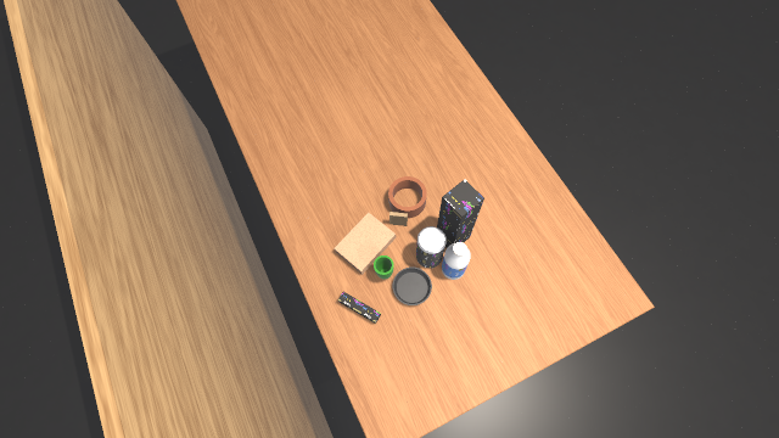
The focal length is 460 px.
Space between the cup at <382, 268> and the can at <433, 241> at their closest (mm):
63
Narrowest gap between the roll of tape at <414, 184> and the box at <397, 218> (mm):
12
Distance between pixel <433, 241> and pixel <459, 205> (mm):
130
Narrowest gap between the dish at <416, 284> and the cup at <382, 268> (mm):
9
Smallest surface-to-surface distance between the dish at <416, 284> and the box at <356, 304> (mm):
53
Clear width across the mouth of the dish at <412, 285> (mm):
89
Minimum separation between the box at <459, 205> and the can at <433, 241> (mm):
13
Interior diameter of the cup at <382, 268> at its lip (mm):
38
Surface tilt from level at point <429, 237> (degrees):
0
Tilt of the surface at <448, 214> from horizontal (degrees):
90
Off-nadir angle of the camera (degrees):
23
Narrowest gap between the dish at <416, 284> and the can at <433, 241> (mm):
12
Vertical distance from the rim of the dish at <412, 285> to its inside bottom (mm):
14
